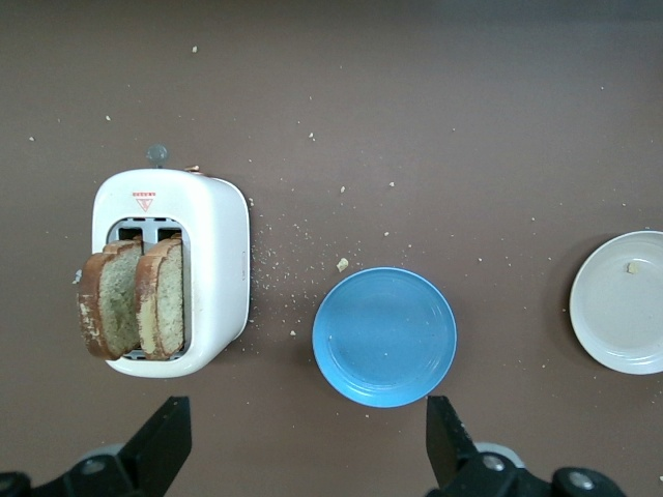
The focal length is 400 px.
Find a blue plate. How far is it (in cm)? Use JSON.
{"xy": [385, 325], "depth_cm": 56.6}
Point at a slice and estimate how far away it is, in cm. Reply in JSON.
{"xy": [107, 300], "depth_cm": 35.5}
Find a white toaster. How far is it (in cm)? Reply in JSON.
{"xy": [155, 204], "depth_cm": 40.5}
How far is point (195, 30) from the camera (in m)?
0.54
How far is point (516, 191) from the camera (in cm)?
55.0
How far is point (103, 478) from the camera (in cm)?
9.8
